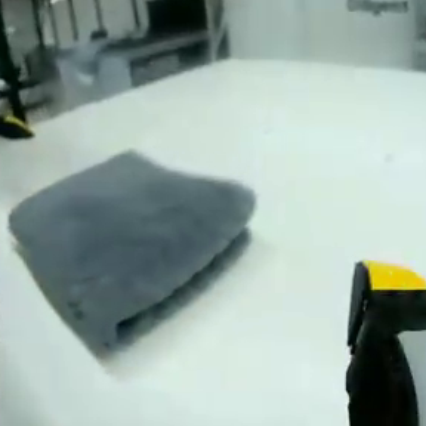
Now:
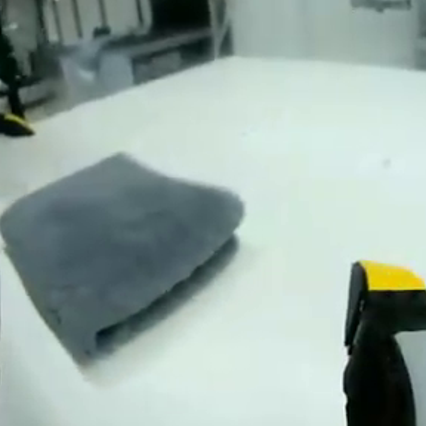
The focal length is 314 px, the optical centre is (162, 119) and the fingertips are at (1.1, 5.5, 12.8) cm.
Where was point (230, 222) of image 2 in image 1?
[242, 216]
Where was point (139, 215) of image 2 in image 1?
[154, 209]
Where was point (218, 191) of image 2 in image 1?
[232, 185]
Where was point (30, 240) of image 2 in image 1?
[44, 236]
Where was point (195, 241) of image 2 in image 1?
[210, 234]
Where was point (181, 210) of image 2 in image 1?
[196, 205]
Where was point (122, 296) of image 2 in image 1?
[146, 285]
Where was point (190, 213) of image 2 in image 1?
[205, 207]
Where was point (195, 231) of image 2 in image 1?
[210, 224]
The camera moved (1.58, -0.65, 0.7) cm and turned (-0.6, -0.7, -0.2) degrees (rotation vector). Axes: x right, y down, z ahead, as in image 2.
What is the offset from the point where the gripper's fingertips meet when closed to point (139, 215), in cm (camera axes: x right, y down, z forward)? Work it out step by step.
In image 1: (154, 209)
Lens distortion: small
Without the rotation = (154, 209) rotated by (0.6, 0.7, 0.2) degrees = (158, 205)
Shift in x = 158 - 139 = 19 px
Pixels from centre = 158 - 162 = -4 px
Depth = (focal length * move right - pixels from centre * move ahead) / shift = (314 * 1.58 - (-4) * 0.7) / 19 = (496.12 - (-2.8)) / 19 = 498.92 / 19 = 26.3 cm
Right of the camera: about -1.9 cm
Down from the camera: about 8.3 cm
Offset = (right, down, depth) - fingertips = (-1.9, 8.3, 26.3) - (1.1, 5.5, 12.8) = (-3.0, 2.8, 13.5) cm
Would the fingertips close on that exact spot? no
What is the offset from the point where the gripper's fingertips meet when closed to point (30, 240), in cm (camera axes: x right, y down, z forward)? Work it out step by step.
In image 1: (44, 236)
Lens distortion: too large to triangulate
Depth: about 24.4 cm
Right of the camera: about -11.6 cm
Down from the camera: about 10.6 cm
Offset = (right, down, depth) - fingertips = (-11.6, 10.6, 24.4) - (1.1, 5.5, 12.8) = (-12.7, 5.1, 11.6) cm
Would the fingertips close on that exact spot? no
